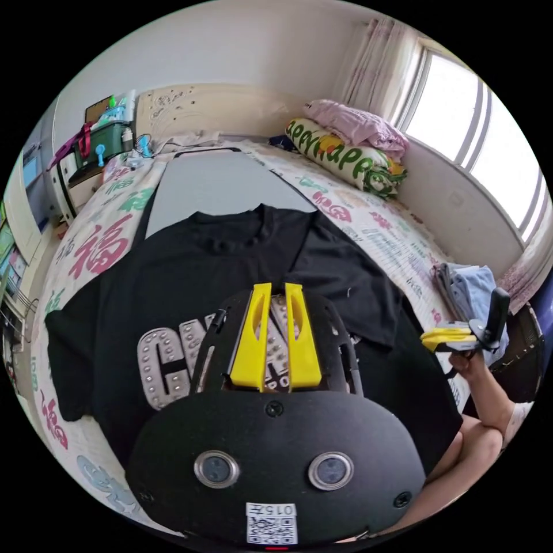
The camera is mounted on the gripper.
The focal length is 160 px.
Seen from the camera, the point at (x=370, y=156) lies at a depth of 71.1 cm.
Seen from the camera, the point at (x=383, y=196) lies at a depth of 97.3 cm.
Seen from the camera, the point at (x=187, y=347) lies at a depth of 16.2 cm.
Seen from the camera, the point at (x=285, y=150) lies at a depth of 118.2 cm.
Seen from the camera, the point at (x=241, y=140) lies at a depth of 118.8 cm.
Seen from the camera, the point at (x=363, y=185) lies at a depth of 85.8 cm.
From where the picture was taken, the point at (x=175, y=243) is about 24.5 cm away.
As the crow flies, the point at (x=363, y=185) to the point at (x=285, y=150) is 81.7 cm.
